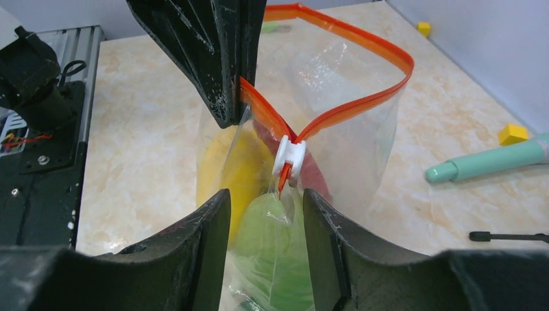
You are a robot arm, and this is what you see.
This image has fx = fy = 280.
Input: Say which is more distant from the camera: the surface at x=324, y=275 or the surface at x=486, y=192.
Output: The surface at x=486, y=192.
